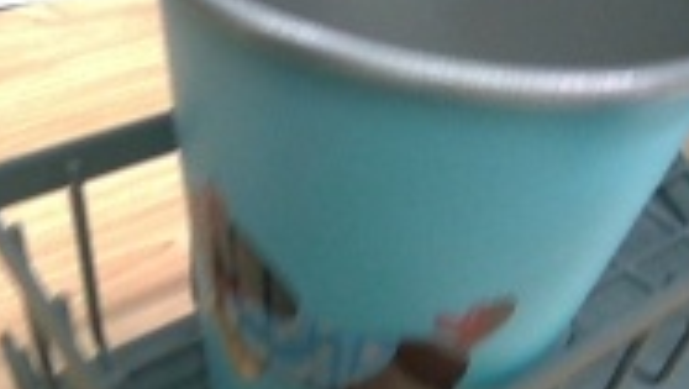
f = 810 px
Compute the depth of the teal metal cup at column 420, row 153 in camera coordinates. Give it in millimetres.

89 mm

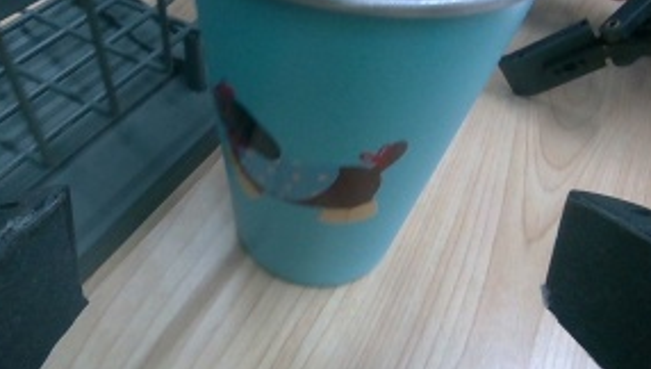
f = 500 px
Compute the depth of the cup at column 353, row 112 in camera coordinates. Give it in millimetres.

103 mm

